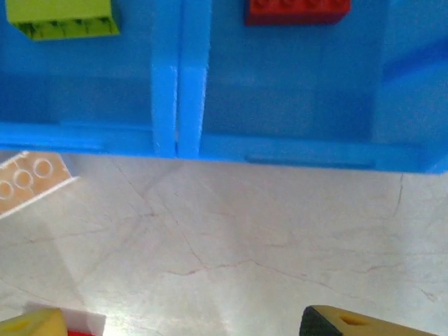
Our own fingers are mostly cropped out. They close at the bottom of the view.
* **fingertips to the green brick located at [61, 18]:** 20 centimeters
